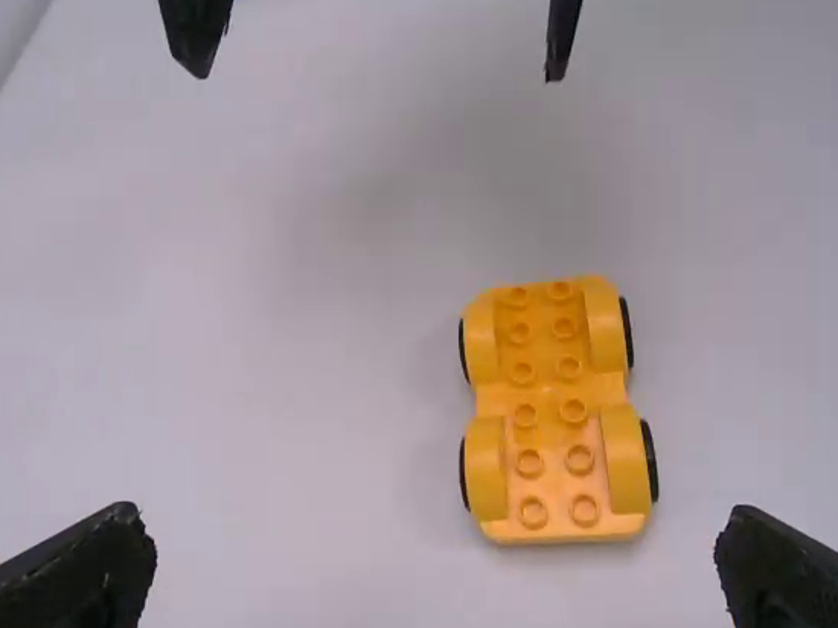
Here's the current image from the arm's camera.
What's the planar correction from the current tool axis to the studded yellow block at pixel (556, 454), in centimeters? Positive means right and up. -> (4.1, -5.0)
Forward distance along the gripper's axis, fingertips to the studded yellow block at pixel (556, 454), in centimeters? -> 8.4
